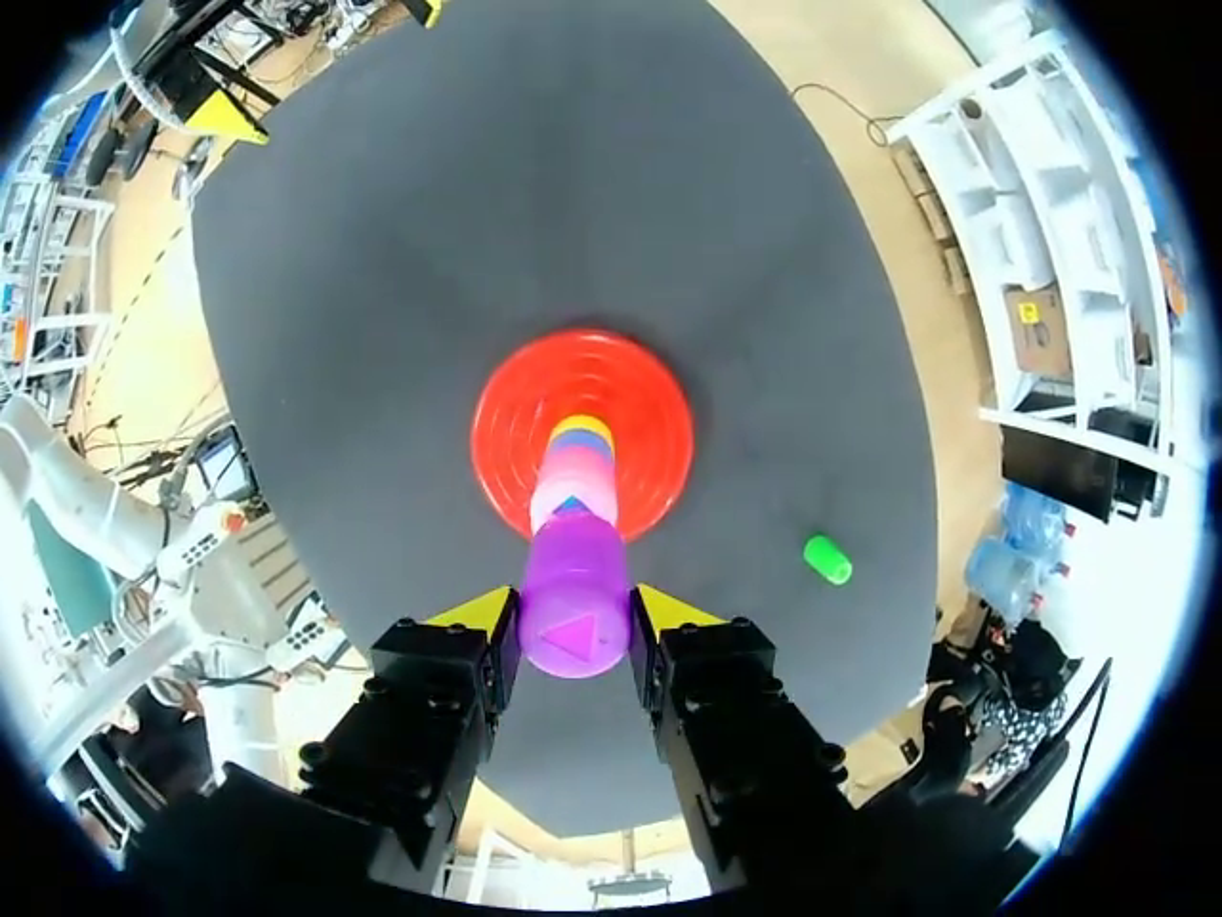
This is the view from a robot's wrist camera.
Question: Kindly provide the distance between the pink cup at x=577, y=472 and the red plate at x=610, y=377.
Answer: 116 mm

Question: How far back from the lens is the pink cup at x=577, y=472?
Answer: 192 mm

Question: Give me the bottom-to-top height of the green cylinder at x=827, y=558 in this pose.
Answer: 49 mm

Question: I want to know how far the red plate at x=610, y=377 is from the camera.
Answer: 287 mm

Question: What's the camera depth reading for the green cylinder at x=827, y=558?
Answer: 307 mm

